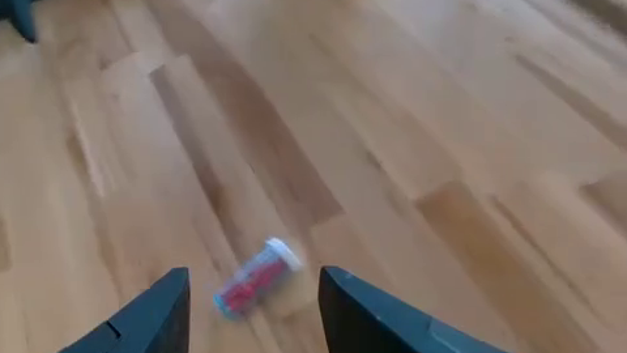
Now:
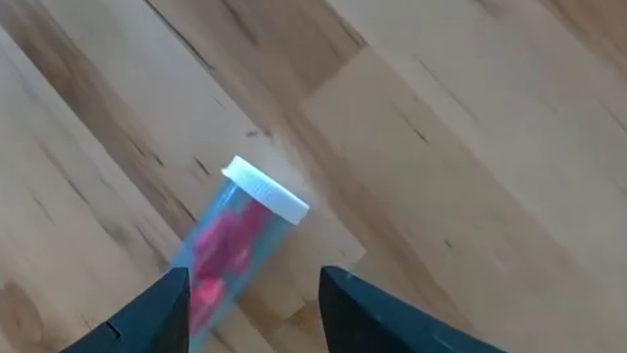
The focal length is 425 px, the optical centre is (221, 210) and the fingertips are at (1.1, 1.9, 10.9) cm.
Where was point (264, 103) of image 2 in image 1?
[294, 225]
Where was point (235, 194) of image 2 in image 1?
[270, 251]
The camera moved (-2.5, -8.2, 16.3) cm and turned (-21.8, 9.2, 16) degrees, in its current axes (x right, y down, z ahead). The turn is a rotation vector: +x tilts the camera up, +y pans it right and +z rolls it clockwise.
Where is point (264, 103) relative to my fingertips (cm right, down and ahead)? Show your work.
In image 1: (294, 225)
Lens distortion: small
With the camera's turn undone = (294, 225) rotated by (21.8, -9.2, -16) degrees = (205, 47)
Disparity in x = 205 - 264 = -59 px
Pixels from centre = 205 - 221 = -16 px
Depth = (focal length * move right - pixels from centre * move ahead) / disparity = (425 * (-2.5) - (-16) * 16.3) / (-59) = (-1062.5 - (-260.8)) / (-59) = -801.7 / (-59) = 13.6 cm
Right of the camera = (x - centre x) * depth / focal length = (264 - 221) * 13.6 / 425 = 1.4 cm
Down from the camera = (y - centre y) * depth / focal length = (103 - 210) * 13.6 / 425 = -3.4 cm
Offset = (right, down, depth) - fingertips = (1.4, -3.4, 13.6) - (1.1, 1.9, 10.9) = (0.3, -5.3, 2.7) cm
Would the fingertips close on that exact spot? no
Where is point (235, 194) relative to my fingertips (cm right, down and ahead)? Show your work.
In image 1: (270, 251)
Lens distortion: small
With the camera's turn undone = (270, 251) rotated by (21.8, -9.2, -16) degrees = (189, 82)
Disparity in y = 82 - 194 = -112 px
Pixels from centre = 82 - 210 = -128 px
Depth = (focal length * move down - pixels from centre * move ahead) / disparity = (425 * (-8.2) - (-128) * 16.3) / (-112) = (-3485 - (-2086.4)) / (-112) = -1398.6 / (-112) = 12.5 cm
Right of the camera = (x - centre x) * depth / focal length = (235 - 221) * 12.5 / 425 = 0.4 cm
Down from the camera = (y - centre y) * depth / focal length = (194 - 210) * 12.5 / 425 = -0.5 cm
Offset = (right, down, depth) - fingertips = (0.4, -0.5, 12.5) - (1.1, 1.9, 10.9) = (-0.7, -2.4, 1.6) cm
Would the fingertips close on that exact spot? no
